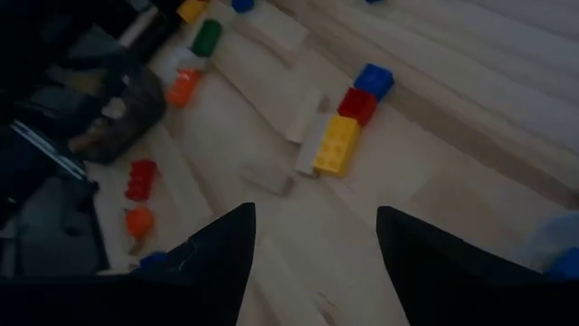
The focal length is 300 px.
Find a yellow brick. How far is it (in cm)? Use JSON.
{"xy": [342, 129], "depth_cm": 32.5}
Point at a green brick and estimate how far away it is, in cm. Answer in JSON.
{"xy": [210, 32], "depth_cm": 51.5}
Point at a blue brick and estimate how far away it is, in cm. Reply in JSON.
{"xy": [374, 81], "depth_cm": 32.6}
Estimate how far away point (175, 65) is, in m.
0.565
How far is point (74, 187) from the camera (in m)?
0.580
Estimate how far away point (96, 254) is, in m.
0.476
